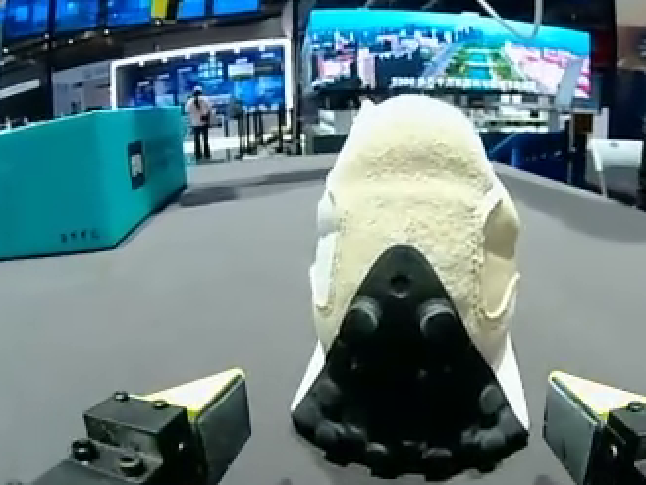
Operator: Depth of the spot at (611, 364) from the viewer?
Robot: 16.0 cm
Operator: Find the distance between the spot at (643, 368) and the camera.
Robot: 15.1 cm
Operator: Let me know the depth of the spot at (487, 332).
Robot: 11.7 cm
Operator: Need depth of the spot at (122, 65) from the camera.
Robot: 517.1 cm
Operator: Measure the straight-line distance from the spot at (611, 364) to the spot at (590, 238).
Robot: 20.8 cm
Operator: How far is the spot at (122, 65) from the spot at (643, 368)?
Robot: 646.4 cm
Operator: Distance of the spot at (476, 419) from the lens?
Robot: 12.0 cm
